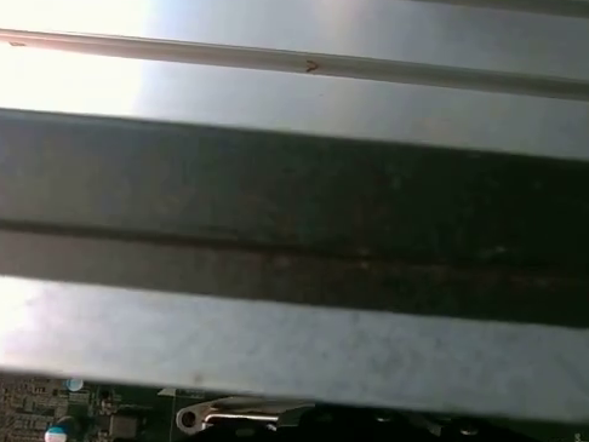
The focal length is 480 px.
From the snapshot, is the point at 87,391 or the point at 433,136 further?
the point at 433,136

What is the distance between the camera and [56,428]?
6.85 inches

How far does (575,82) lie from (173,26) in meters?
0.183

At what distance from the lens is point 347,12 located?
0.214m

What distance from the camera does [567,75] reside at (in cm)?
20.9

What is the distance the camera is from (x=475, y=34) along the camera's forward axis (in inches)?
8.33

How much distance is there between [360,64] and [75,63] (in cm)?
12.9

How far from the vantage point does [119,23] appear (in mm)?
217

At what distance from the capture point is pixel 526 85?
21.1cm

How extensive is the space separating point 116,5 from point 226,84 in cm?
6.3

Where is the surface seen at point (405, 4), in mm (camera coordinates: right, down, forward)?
(51, -99, 214)

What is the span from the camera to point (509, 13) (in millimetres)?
212

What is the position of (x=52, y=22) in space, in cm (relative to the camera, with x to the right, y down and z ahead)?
(-11.0, -9.1, 21.8)

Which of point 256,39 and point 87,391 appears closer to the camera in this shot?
point 87,391

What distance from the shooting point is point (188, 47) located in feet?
0.711

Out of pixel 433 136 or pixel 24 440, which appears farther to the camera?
pixel 433 136

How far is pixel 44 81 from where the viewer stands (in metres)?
0.216

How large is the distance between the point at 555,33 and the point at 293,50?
12.0 cm

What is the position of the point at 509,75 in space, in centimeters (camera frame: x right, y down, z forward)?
(9.7, -6.6, 21.0)

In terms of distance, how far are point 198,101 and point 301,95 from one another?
0.046 m

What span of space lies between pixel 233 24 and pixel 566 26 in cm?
15.3
